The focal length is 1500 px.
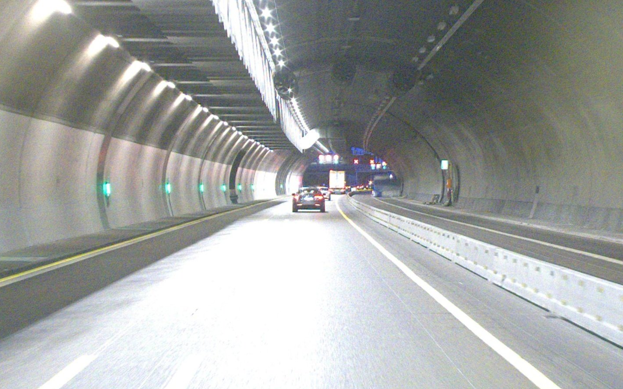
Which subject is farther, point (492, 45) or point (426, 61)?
point (426, 61)

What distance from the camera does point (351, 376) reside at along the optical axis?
471 inches

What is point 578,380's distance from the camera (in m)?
11.9

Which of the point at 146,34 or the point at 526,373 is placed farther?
the point at 146,34

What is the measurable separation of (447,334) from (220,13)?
17.2 metres

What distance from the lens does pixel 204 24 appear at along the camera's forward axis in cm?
3337

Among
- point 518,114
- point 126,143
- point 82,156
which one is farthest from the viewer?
point 518,114

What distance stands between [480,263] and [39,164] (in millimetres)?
12656

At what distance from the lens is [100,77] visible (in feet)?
126

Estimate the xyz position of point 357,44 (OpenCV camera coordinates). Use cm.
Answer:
(212, -690, 6916)

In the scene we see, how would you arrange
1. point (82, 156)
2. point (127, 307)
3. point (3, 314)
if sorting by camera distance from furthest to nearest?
point (82, 156) → point (127, 307) → point (3, 314)

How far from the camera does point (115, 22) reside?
32924mm

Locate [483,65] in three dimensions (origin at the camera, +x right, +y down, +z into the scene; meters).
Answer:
(7.42, -5.51, 64.39)

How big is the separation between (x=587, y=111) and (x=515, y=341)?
3999 centimetres

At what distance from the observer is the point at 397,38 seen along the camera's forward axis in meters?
68.0

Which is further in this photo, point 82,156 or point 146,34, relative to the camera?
point 82,156

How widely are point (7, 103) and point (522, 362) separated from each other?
62.5ft

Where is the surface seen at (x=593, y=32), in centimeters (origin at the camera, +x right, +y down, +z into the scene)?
(817, -465, 4331)

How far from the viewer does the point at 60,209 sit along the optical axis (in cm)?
3750

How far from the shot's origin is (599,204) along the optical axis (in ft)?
180

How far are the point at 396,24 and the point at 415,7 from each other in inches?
265

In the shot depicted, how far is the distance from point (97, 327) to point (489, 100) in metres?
59.2

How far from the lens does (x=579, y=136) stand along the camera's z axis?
57880 mm
